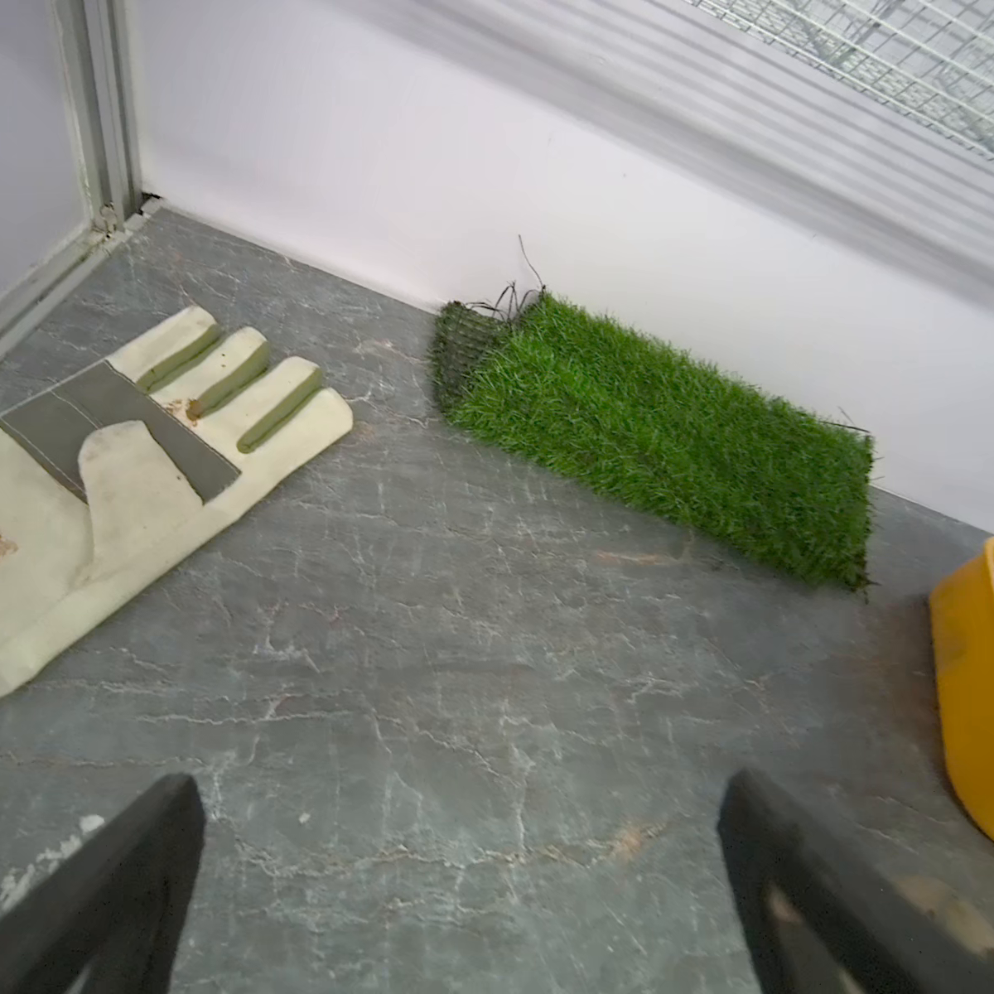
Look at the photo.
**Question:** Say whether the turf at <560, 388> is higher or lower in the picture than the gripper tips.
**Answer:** The turf at <560, 388> is higher in the picture.

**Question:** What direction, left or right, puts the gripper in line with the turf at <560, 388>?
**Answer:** Right, as far as I can tell.

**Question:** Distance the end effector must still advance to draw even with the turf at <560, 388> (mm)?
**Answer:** 333 millimetres along the approach axis.

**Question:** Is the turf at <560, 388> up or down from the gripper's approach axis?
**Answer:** Move the gripper down.

